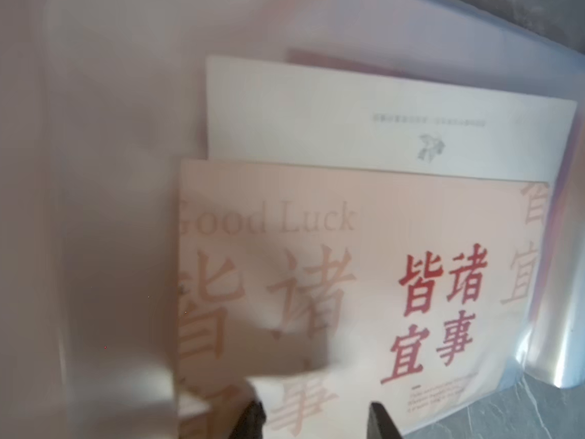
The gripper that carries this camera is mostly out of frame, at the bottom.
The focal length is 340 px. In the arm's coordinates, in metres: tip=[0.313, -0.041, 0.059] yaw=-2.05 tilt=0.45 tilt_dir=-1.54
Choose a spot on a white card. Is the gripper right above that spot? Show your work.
White card: pixel (388, 118)
Going straight down, the gripper lands at: (299, 387)
Gap right in the picture: about 0.029 m
Gap up in the picture: about 0.077 m
Picture right, in the arm's axes = (cos(yaw), sin(yaw)) = (cos(-2.05), sin(-2.05)) = (-0.461, -0.887)
Picture up, in the arm's axes = (-sin(yaw), cos(yaw)) = (0.887, -0.461)
Move = gap right * picture right + gap up * picture up = 0.029 * (-0.461, -0.887) + 0.077 * (0.887, -0.461) = (0.055, -0.061) m
Goal = tip + move = (0.313, -0.041) + (0.055, -0.061) = (0.368, -0.102) m
Length of the move = sqrt(0.055^2 + (-0.061)^2) = 0.082 m
Lined up (within 0.02 m)? 0.082 >= 0.02, so no
